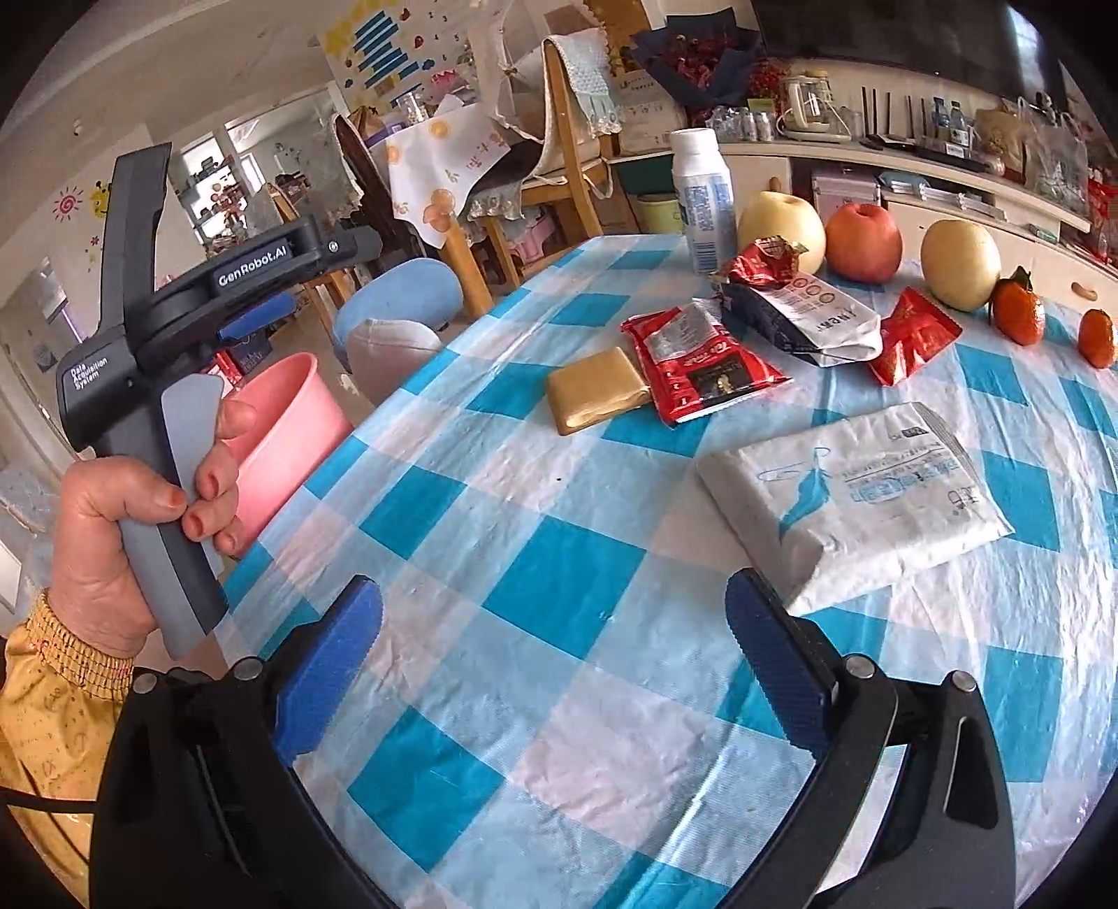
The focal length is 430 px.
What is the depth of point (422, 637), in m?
0.182
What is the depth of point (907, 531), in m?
0.123
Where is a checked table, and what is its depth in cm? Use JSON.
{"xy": [532, 588], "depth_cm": 18.7}
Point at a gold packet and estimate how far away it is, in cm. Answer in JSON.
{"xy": [596, 391], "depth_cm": 25.7}
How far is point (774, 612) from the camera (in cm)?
8.5
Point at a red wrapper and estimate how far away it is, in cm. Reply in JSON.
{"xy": [706, 364], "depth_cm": 23.6}
